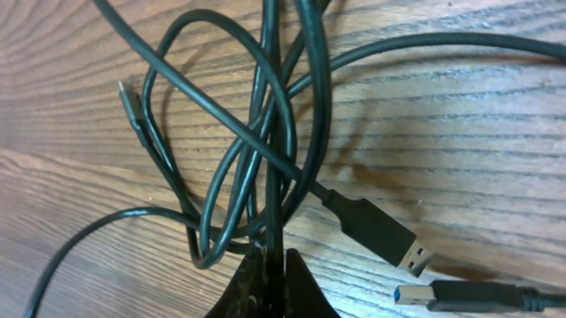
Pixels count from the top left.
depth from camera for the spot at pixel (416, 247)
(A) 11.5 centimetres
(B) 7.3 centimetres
(A)
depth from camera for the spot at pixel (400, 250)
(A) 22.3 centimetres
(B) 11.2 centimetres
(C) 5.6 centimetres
(B)
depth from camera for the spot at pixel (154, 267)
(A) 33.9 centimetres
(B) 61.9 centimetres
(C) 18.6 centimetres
(C)
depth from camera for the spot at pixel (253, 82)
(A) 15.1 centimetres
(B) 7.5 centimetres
(A)
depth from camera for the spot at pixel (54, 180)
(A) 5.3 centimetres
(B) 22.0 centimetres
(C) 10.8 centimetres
(B)
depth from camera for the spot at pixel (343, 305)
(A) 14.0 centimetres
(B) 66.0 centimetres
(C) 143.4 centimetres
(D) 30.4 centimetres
(A)
